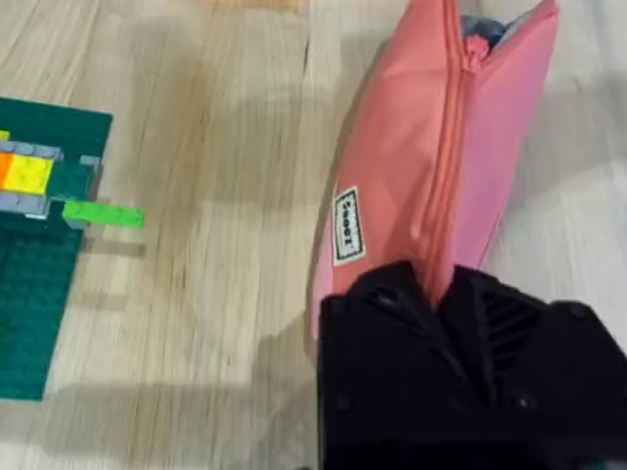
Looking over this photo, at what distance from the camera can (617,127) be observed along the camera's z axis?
0.36 metres

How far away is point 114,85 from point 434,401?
0.26 meters

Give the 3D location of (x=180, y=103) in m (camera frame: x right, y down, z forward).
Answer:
(-0.082, -0.081, 0.293)

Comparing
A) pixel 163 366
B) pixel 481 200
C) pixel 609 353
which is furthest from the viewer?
pixel 163 366

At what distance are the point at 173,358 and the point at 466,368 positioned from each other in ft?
0.49

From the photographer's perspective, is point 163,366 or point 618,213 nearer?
point 163,366

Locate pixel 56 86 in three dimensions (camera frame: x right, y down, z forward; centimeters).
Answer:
(-15.2, -8.8, 28.1)

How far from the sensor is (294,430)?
9.33 inches

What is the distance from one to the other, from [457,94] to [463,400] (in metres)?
0.13

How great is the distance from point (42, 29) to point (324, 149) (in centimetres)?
18.9

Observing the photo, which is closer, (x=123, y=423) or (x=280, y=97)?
(x=123, y=423)

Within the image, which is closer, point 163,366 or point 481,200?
point 481,200

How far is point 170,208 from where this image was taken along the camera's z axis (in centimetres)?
26.7

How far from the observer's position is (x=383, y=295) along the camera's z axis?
0.17 metres

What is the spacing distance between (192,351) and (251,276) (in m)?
0.05

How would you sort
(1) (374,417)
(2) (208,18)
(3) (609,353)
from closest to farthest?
(1) (374,417) < (3) (609,353) < (2) (208,18)

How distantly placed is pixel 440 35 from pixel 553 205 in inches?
6.46

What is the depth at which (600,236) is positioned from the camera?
0.32m

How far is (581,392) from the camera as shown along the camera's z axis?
0.13 meters

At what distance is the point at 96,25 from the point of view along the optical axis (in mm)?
302

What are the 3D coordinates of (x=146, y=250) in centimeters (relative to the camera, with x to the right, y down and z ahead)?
(-9.0, 0.8, 25.6)

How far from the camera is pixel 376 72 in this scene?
8.80 inches

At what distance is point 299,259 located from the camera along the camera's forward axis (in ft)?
0.89
